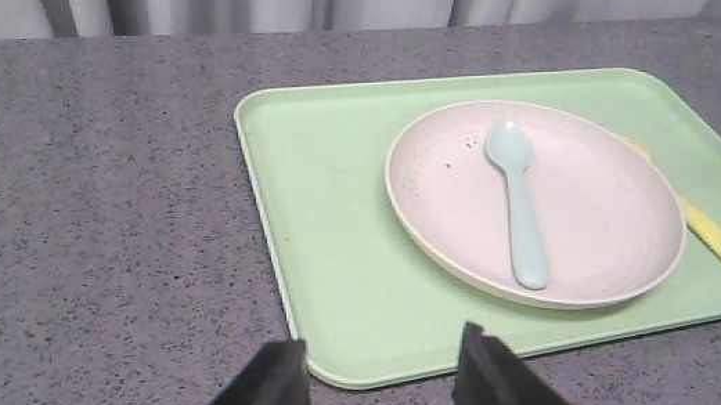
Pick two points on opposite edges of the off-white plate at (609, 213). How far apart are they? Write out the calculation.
Physical size ≈ 19.5 cm
Opposite edges: (388, 155), (682, 253)
Apparent size = √((682 − 388)² + (253 − 155)²) = 310 px
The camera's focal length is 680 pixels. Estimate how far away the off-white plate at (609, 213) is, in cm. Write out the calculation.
Depth = focal length × physical size ÷ apparent size = 680 × 19.5 ÷ 310 = 42.8 cm
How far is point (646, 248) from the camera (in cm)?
44.3
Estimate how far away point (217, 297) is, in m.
0.389
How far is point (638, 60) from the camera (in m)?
0.663
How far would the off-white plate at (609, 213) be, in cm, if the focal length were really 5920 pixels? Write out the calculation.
Depth = focal length × physical size ÷ apparent size = 5920 × 19.5 ÷ 310 = 372.4 cm
